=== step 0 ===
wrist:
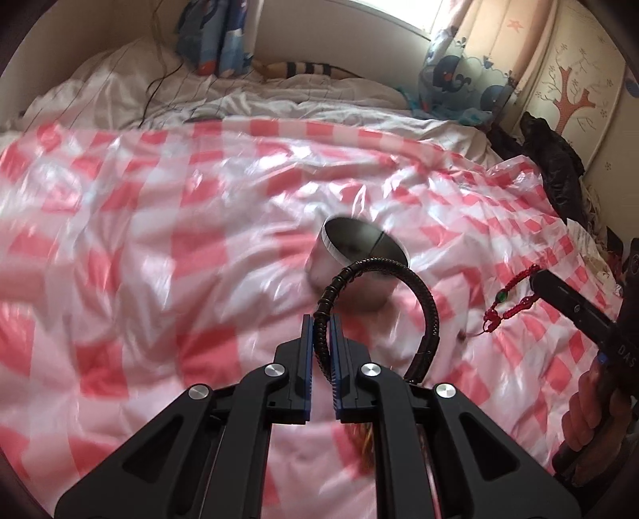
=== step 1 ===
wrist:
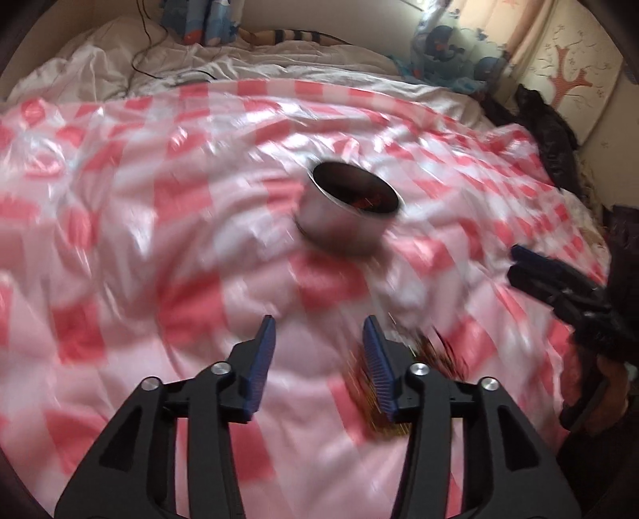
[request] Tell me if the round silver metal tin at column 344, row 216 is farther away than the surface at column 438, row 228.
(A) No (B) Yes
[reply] A
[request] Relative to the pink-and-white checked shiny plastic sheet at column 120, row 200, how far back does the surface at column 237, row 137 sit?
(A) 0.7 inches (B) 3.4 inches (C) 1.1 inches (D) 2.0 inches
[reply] B
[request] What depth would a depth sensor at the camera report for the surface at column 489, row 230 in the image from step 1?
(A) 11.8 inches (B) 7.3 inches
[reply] A
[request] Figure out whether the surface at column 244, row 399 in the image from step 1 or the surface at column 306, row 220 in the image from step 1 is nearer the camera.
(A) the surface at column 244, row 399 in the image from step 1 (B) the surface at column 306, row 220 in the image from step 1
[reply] A
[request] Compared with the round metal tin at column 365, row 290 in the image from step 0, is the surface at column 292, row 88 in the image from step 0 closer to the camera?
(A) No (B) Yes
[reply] A
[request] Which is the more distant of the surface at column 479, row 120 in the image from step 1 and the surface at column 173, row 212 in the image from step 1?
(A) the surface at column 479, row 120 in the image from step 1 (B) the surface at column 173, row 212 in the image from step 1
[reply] A
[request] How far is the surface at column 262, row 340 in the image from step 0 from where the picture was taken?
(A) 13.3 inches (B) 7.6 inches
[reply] B
